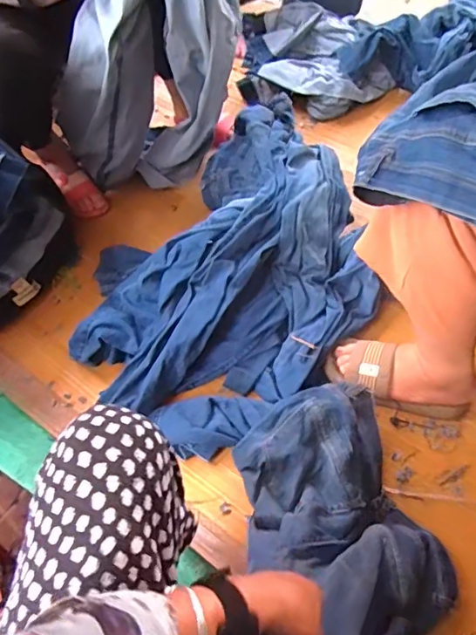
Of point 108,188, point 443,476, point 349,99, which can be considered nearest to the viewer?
point 443,476

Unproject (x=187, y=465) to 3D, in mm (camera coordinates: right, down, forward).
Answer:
(-87, 251, 853)

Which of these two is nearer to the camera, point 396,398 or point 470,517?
point 470,517

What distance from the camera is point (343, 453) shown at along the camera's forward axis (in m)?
0.718

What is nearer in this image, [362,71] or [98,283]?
[98,283]

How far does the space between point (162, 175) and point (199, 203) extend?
0.122m

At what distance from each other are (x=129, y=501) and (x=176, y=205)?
95.2 centimetres

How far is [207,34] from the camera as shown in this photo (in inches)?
39.03

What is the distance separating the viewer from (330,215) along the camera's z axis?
1.054 m

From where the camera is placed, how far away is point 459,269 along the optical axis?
0.666 m

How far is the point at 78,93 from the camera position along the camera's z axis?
1.031 metres

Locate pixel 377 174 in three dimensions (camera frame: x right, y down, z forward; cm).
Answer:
(17.4, -17.9, 63.0)

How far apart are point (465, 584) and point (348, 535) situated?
210 mm

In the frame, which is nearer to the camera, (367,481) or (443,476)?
(367,481)

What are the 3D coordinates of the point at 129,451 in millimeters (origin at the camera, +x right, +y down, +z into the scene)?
(-87, 108, 404)

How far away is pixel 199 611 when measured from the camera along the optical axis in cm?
33.8

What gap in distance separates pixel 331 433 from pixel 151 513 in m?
0.391

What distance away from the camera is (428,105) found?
632 millimetres

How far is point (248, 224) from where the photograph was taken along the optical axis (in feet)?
3.101

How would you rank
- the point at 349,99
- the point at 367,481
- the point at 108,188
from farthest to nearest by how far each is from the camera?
the point at 349,99 → the point at 108,188 → the point at 367,481

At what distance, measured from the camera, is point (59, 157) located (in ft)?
4.107

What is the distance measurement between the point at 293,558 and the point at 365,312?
0.528 metres

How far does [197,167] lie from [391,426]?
2.512ft
